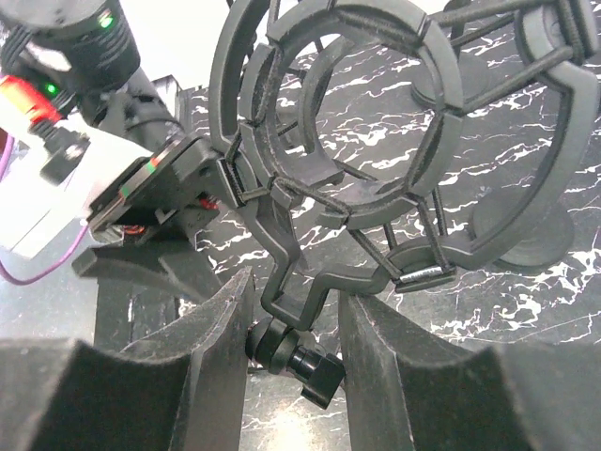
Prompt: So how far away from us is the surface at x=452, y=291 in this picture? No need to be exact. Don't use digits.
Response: Four hundred twenty-two millimetres

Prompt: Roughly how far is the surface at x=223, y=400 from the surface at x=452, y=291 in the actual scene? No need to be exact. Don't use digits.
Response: Three hundred ninety-two millimetres

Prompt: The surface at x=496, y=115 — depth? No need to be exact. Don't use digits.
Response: Five hundred eighteen millimetres

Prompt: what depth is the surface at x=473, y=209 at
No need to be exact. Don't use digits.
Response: Four hundred fifty-two millimetres

